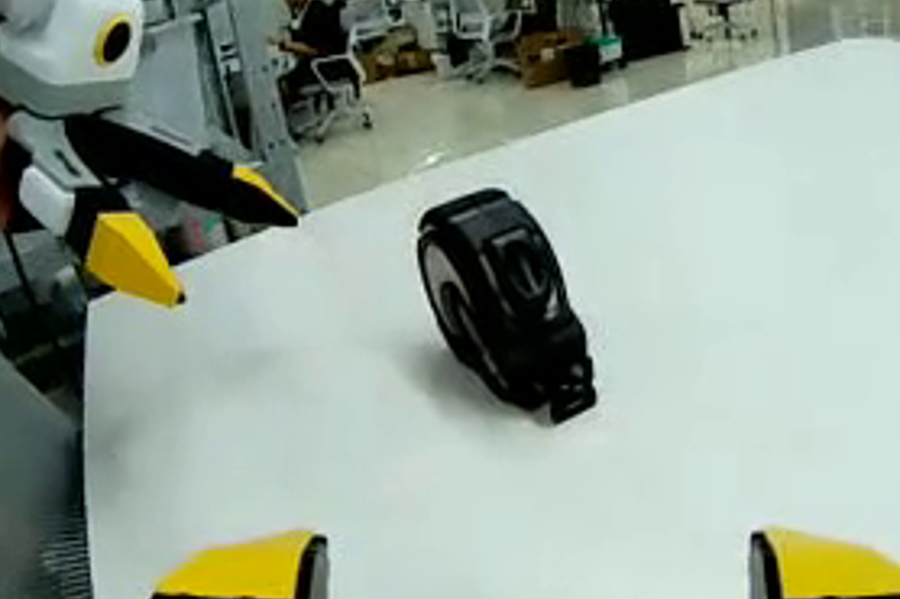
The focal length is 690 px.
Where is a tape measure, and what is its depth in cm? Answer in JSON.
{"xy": [483, 257], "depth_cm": 28.9}
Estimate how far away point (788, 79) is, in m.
0.85
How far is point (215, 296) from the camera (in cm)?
48.0
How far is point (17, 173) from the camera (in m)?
0.26
